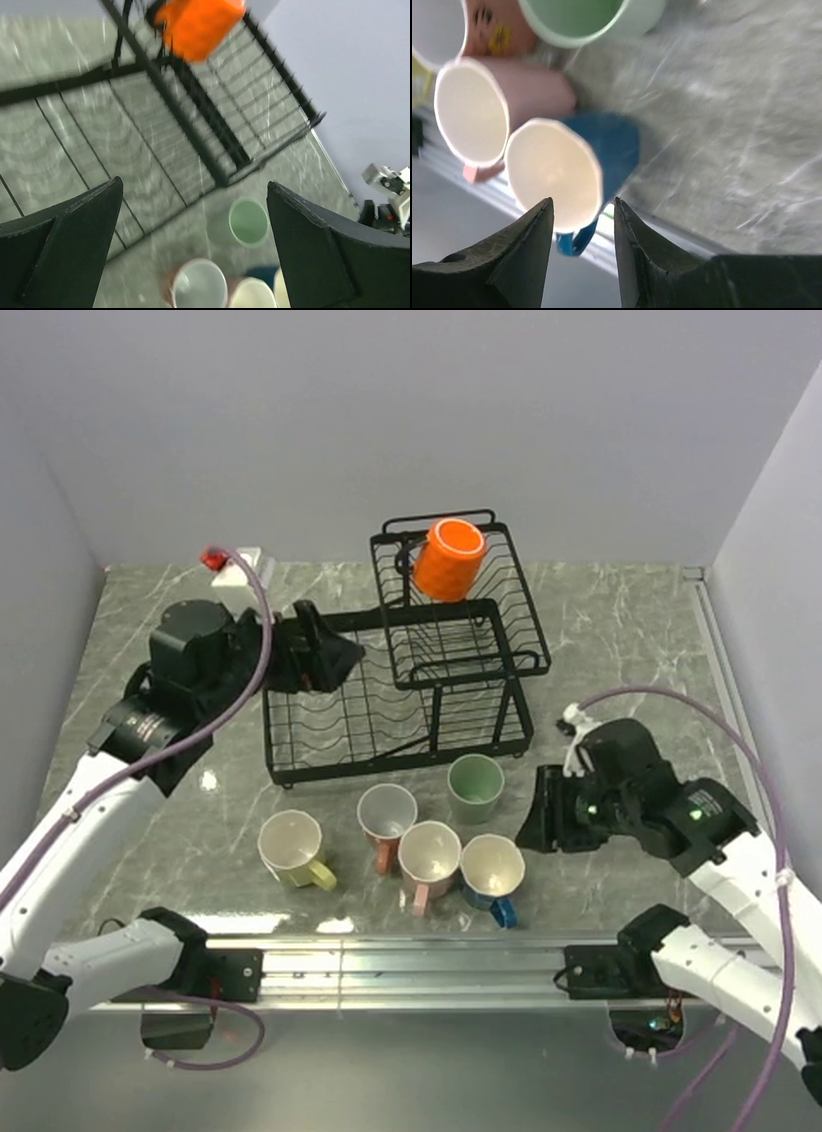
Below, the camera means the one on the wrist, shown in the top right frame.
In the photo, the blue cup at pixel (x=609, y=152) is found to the right of the gripper.
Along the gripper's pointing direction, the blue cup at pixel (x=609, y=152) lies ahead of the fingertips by 55 millimetres.
